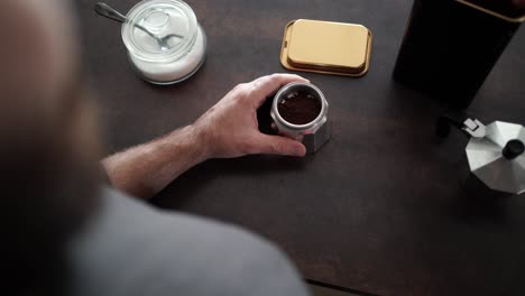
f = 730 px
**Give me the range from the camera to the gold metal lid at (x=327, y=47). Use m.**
0.921

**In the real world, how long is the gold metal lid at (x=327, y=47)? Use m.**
0.110

